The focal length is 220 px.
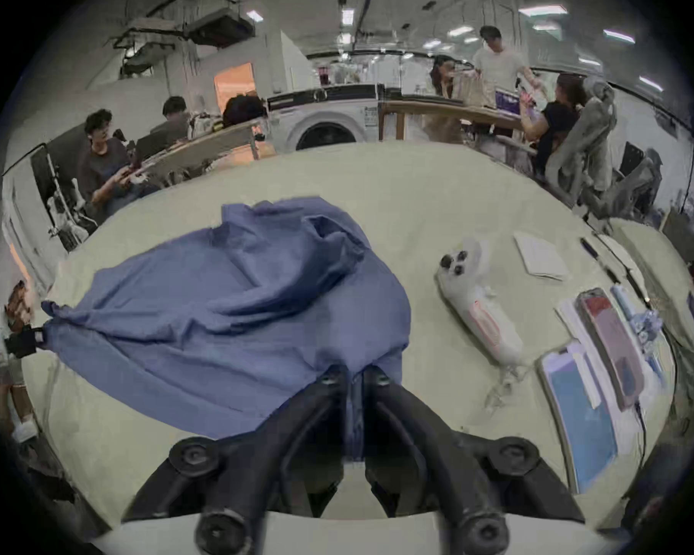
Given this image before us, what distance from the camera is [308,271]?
180 mm

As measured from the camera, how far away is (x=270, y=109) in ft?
2.883

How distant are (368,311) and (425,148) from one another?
2.597 ft

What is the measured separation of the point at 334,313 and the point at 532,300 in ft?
0.716

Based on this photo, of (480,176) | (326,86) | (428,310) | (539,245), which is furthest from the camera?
(326,86)

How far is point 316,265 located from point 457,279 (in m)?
0.129

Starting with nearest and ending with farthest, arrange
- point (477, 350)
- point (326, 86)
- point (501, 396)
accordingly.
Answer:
point (501, 396)
point (477, 350)
point (326, 86)

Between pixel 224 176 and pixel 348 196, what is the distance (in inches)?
23.53

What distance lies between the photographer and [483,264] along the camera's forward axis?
16.7cm

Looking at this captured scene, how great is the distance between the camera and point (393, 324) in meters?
0.159

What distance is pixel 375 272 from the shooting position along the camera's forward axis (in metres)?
0.190

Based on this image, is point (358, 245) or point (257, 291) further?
point (358, 245)

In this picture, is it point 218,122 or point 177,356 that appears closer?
point 177,356

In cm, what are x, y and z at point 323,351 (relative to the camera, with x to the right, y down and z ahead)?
(-1.6, 5.0, 14.2)

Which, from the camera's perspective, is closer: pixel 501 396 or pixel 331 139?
pixel 501 396

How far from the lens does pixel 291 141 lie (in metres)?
1.025

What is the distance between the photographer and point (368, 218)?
324 mm

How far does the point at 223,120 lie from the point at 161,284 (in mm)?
1126

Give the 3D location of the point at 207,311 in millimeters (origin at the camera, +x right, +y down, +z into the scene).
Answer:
(-132, 33, 178)

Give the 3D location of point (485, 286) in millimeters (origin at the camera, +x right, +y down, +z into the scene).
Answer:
(124, 8, 170)

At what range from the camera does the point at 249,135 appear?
0.902 m

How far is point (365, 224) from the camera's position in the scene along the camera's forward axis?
0.312 m

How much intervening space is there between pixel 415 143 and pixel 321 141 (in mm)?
556
